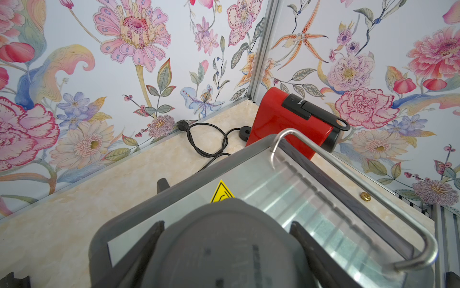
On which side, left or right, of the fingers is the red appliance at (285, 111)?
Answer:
Right.
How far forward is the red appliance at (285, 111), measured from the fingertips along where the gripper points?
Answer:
0.329m.
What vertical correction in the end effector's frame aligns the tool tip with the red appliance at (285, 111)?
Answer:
0.034m down.
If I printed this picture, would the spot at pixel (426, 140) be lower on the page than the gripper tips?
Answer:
No.
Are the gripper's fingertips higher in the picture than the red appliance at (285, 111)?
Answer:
No.
